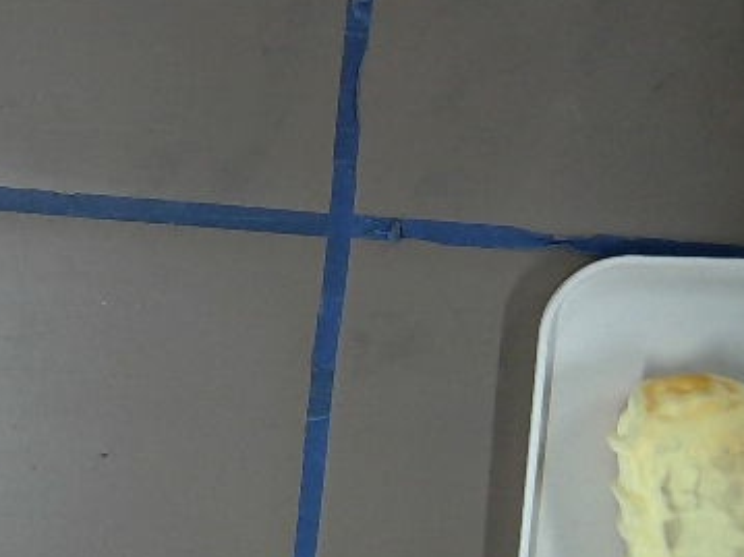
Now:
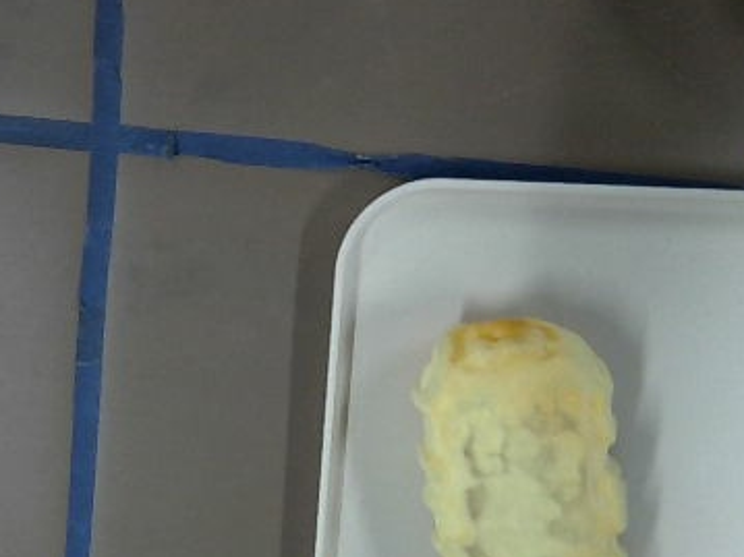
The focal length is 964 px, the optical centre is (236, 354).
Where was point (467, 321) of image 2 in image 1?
[651, 377]
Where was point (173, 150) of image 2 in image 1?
[398, 234]
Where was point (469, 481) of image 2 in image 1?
[666, 515]
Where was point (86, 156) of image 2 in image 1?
[323, 240]
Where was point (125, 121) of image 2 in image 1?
[358, 211]
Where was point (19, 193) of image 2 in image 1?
[265, 273]
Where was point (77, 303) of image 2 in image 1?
[310, 366]
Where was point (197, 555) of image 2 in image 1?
out of view
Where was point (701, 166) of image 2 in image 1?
out of view
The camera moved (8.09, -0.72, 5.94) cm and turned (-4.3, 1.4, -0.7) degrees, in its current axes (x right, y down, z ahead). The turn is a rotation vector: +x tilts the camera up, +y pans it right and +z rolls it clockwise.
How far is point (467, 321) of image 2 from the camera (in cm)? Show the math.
Match in image 1: (651, 377)
Lens distortion: small
Corrected for the turn = (651, 377) rotated by (4.3, -1.4, 0.7) degrees = (624, 310)
Shift in x = 624 - 467 = 157 px
Pixels from centre = 624 - 236 = 388 px
Depth = (focal length * move right - pixels from centre * move ahead) / shift = (964 * 8.09 - 388 * 5.94) / 157 = (7798.76 - 2304.72) / 157 = 5494.04 / 157 = 35.0 cm
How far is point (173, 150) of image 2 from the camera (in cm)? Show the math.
Match in image 1: (398, 234)
Lens distortion: small
Corrected for the turn = (398, 234) rotated by (4.3, -1.4, 0.7) degrees = (378, 162)
Shift in x = 378 - 173 = 205 px
Pixels from centre = 378 - 236 = 142 px
Depth = (focal length * move right - pixels from centre * move ahead) / shift = (964 * 8.09 - 142 * 5.94) / 205 = (7798.76 - 843.48) / 205 = 6955.28 / 205 = 33.9 cm
